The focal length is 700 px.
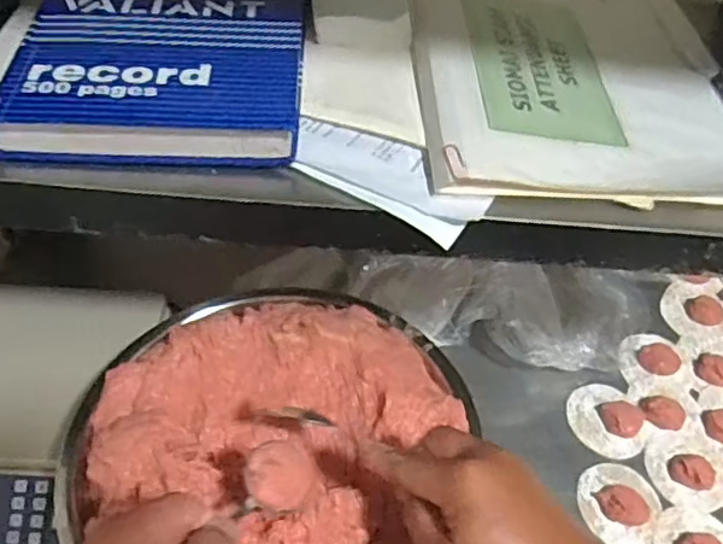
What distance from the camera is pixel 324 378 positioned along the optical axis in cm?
53.3

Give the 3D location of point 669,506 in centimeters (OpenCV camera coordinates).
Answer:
(27.6, 21.0, 61.0)

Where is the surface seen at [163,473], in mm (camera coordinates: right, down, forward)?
(-129, 131, 461)

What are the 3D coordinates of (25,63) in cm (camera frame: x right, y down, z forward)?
(-20.2, -12.6, 43.6)

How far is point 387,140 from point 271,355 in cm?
19.8

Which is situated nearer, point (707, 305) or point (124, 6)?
point (124, 6)

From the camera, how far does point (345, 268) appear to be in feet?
2.472

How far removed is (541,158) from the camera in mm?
427

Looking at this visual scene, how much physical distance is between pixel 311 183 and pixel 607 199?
7.09 inches

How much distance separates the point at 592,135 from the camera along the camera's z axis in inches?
17.75

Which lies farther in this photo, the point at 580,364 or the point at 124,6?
the point at 580,364

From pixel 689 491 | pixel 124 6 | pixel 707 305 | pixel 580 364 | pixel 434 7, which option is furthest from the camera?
pixel 707 305

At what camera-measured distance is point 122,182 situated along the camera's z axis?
42.4 cm

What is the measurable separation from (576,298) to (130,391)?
0.417 meters

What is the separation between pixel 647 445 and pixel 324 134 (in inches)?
17.02

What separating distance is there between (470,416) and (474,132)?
8.49 inches

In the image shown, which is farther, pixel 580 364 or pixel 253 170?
pixel 580 364

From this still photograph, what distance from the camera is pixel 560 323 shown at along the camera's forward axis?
0.655 metres

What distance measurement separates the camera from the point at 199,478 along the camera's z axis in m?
0.450

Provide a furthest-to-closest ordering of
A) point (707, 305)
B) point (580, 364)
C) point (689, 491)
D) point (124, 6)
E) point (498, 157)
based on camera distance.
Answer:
point (707, 305) → point (580, 364) → point (689, 491) → point (124, 6) → point (498, 157)

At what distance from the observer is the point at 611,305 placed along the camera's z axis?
28.39 inches

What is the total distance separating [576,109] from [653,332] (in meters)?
0.356

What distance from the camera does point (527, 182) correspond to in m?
0.407
